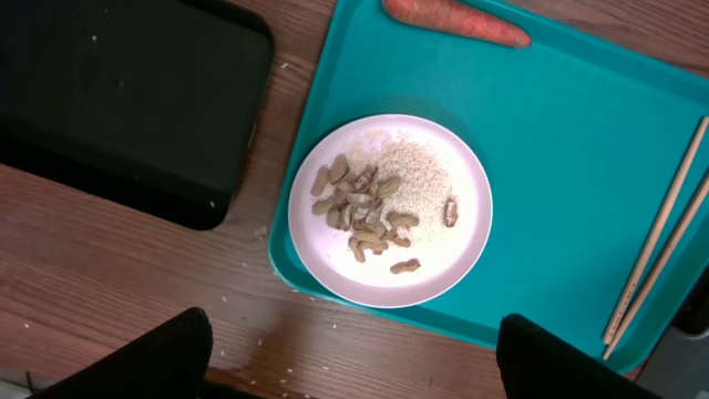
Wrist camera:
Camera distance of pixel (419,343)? About 39.2 cm.
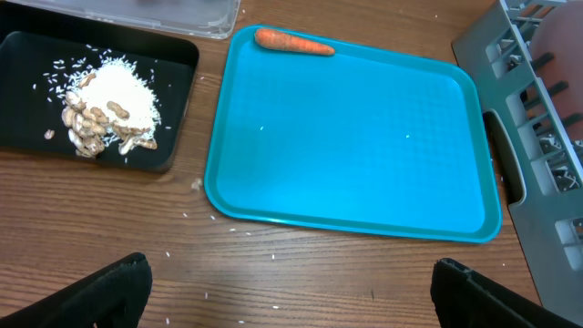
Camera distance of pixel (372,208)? About 39.9 cm.
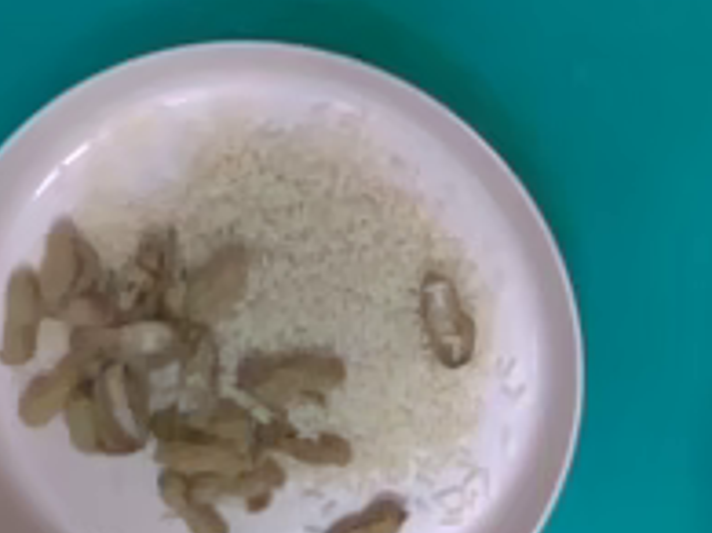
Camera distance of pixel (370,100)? About 33.1 cm.
